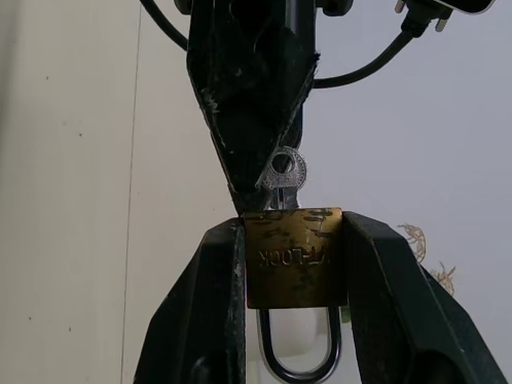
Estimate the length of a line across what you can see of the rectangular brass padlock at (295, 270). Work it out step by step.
Actual size ≈ 2.3 cm
Endpoints: (292, 210), (297, 307)
Size in pixels = √((297 − 292)² + (307 − 210)²) = 97 px
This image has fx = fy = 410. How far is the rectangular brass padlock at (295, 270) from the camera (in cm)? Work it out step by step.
Depth = focal length × actual size / size in pixels = 410 × 2.3 / 97 = 9.7 cm
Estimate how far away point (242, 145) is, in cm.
9.3
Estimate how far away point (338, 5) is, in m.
0.14
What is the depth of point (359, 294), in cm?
8.3
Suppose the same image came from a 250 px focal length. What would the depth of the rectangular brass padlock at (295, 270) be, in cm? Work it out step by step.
Depth = focal length × actual size / size in pixels = 250 × 2.3 / 97 = 5.9 cm
